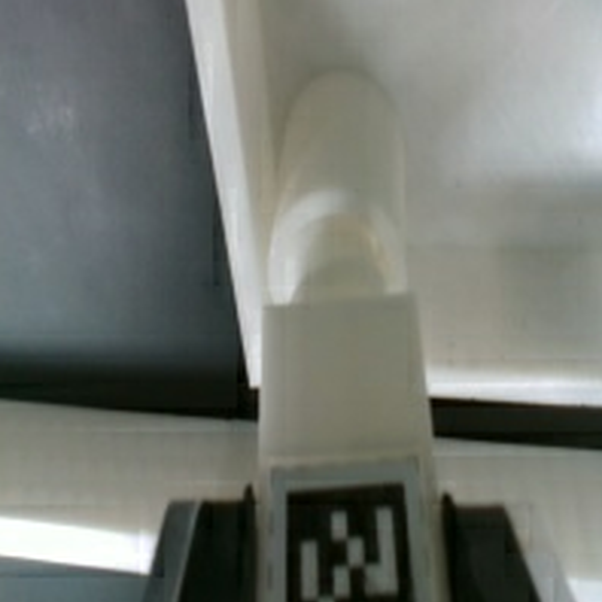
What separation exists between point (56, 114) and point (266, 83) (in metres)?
0.067

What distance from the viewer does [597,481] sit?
0.599ft

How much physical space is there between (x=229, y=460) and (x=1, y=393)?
4.12 inches

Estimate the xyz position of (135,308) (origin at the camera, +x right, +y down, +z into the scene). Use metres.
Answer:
(-0.062, 0.002, 0.181)

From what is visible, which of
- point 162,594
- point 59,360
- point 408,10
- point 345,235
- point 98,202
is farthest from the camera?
point 59,360

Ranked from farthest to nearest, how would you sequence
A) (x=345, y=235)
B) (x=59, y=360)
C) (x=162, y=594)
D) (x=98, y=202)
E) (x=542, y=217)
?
(x=59, y=360) > (x=98, y=202) > (x=542, y=217) > (x=345, y=235) > (x=162, y=594)

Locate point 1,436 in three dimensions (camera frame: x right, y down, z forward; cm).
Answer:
(-12.6, 3.2, 20.7)

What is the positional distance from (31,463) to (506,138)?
0.192 m

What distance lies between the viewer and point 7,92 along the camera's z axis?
0.474ft

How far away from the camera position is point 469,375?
5.24 inches

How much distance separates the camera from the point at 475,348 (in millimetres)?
136

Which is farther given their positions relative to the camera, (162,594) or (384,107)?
(384,107)

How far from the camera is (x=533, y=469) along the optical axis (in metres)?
0.186

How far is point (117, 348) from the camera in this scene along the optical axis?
0.193m

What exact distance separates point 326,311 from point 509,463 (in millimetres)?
134

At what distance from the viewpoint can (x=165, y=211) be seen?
6.23 inches

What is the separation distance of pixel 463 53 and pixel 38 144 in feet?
0.417

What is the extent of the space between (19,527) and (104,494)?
0.114ft

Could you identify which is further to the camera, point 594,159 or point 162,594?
point 594,159

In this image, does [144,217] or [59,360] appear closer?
[144,217]

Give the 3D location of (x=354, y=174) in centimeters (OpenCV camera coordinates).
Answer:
(1.0, -1.4, 9.4)

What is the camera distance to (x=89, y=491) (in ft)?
0.643

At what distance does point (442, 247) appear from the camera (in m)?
0.147
